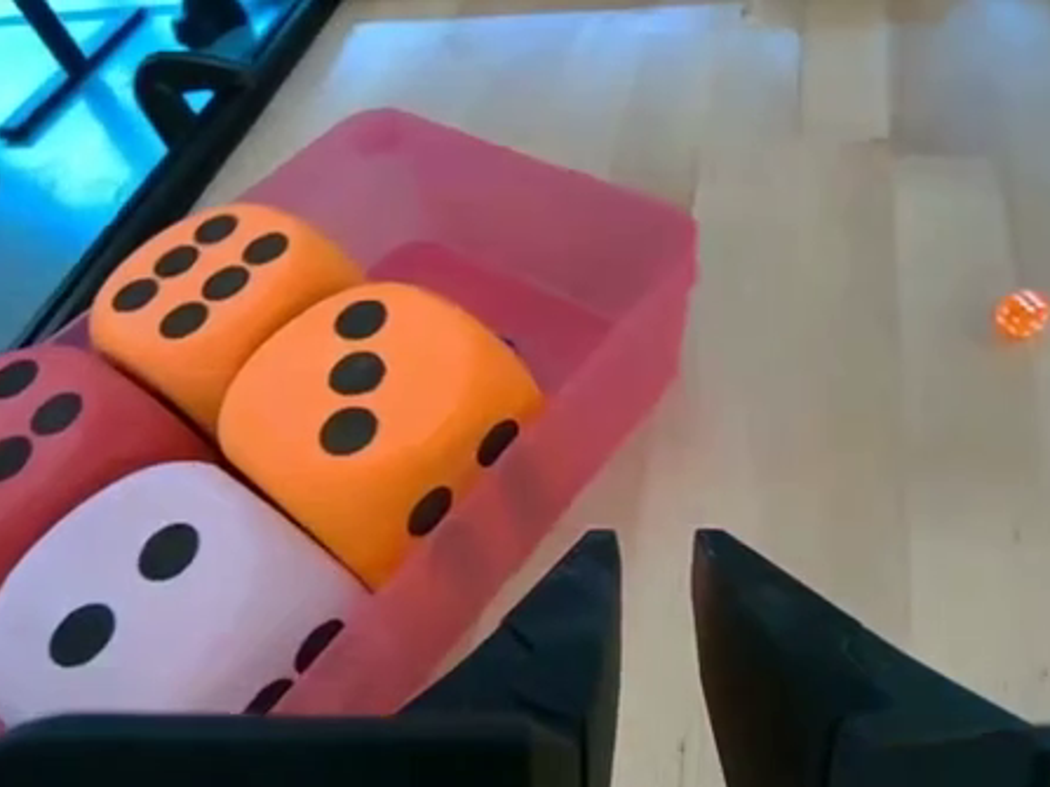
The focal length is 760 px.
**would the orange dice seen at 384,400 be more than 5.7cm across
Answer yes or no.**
Yes.

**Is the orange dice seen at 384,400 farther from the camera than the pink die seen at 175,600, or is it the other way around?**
It would be the orange dice.

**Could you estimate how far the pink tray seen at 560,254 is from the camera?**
Estimated at 33.7cm.

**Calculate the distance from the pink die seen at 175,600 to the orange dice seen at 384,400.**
Somewhere around 7.5cm.

